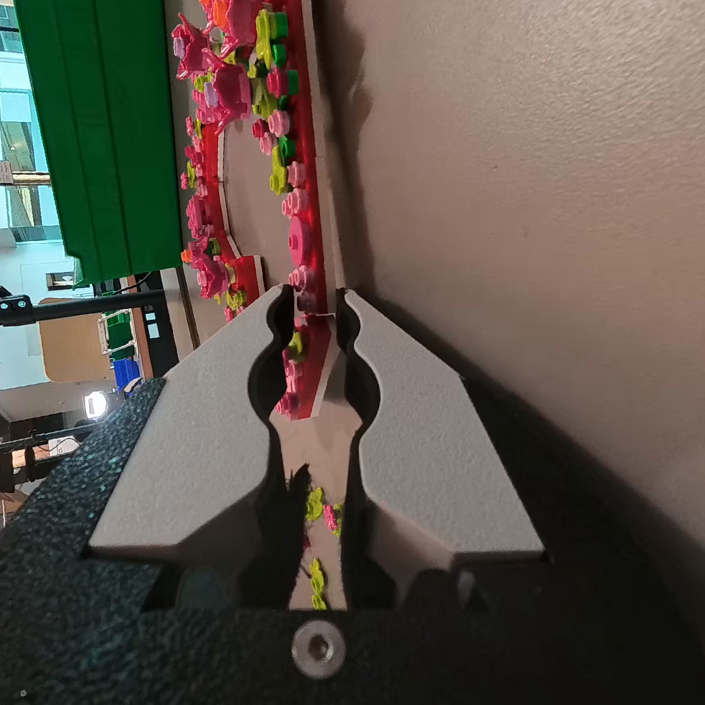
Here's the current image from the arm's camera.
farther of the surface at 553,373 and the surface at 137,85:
the surface at 137,85
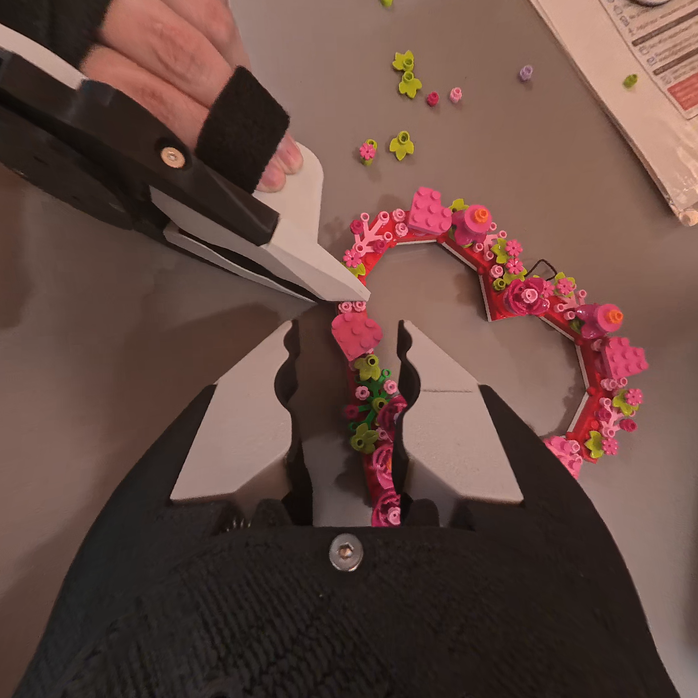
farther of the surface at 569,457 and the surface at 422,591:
the surface at 569,457
